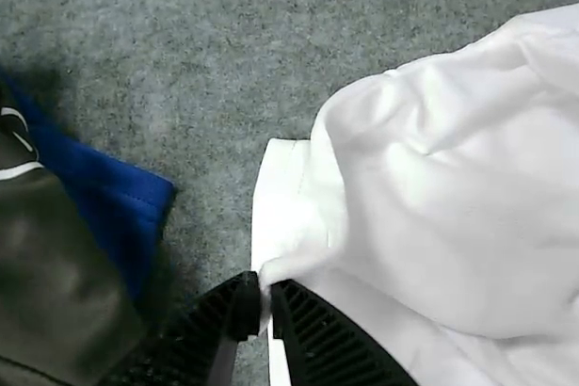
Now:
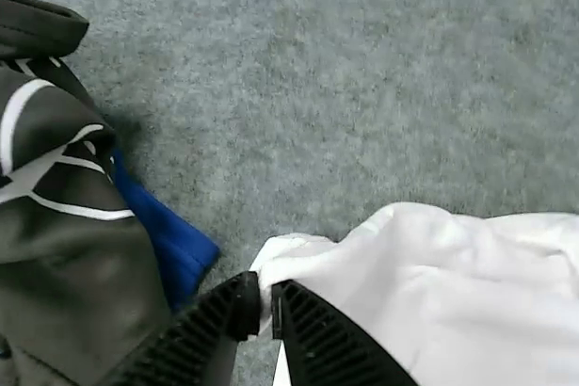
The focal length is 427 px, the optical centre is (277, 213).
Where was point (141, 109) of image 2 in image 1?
[53, 54]
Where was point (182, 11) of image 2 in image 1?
out of view
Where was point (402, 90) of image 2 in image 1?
out of view
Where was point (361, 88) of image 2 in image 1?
out of view
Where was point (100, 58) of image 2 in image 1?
out of view
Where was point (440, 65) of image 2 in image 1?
out of view
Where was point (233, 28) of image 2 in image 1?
out of view
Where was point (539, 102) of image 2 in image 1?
out of view
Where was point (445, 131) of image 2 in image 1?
out of view
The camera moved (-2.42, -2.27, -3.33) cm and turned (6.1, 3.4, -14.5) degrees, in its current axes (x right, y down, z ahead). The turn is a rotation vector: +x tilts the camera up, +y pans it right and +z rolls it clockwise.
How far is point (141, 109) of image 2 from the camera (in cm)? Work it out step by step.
Same point in image 1: (53, 54)
Lens distortion: small
Corrected for the turn = (53, 54) rotated by (-6.1, -3.4, 14.5) degrees = (71, 47)
Disparity in x = 71 - 141 = -70 px
Pixels from centre = 71 - 277 = -206 px
Depth = (focal length * move right - pixels from centre * move ahead) / disparity = (427 * (-2.42) - (-206) * (-3.33)) / (-70) = (-1033.34 - 685.98) / (-70) = -1719.32 / (-70) = 24.6 cm
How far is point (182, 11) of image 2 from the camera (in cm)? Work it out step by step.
Same point in image 1: out of view, so can't triangulate
Depth: about 26.3 cm
